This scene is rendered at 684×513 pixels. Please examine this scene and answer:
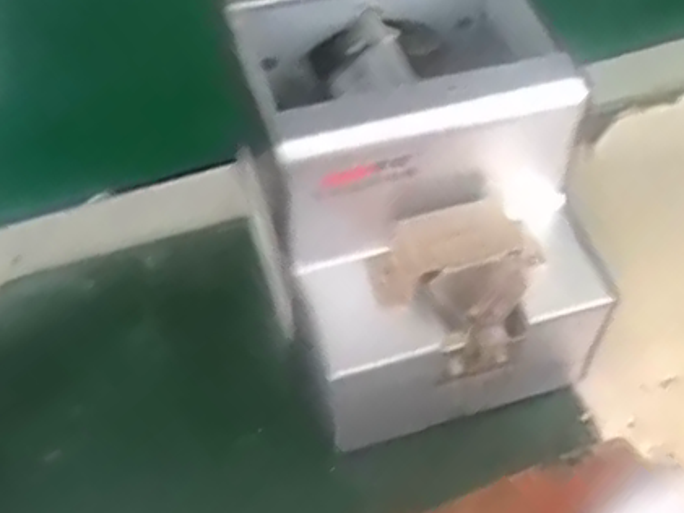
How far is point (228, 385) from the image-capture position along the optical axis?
1.424 feet

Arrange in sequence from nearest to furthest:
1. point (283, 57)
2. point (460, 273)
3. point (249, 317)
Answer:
1. point (460, 273)
2. point (283, 57)
3. point (249, 317)

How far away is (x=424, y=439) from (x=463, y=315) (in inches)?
3.09

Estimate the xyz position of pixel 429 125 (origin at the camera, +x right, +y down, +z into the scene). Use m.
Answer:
(0.033, -0.049, 0.352)

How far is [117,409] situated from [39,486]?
0.146ft

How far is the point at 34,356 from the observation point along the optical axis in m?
0.433

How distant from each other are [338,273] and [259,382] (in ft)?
0.274

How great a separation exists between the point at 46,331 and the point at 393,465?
0.167 meters

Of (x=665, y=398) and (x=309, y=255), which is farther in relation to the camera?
(x=665, y=398)

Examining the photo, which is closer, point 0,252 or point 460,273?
point 460,273

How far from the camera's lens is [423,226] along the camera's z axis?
0.369 meters

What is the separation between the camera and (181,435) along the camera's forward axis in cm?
42.4

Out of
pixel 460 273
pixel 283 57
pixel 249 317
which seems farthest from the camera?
pixel 249 317

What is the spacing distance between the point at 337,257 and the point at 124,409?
123 millimetres

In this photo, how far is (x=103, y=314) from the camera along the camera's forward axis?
0.441 meters

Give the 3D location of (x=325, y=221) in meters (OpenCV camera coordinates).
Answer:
(-0.006, -0.014, 0.373)

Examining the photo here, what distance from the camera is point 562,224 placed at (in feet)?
1.304

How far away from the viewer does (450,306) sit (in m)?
0.367

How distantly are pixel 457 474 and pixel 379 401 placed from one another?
0.048m

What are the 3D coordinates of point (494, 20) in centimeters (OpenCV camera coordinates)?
(6.7, -10.4, 41.5)

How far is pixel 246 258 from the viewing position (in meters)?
0.470

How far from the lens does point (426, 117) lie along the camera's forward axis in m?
0.350

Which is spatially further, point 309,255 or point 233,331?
point 233,331
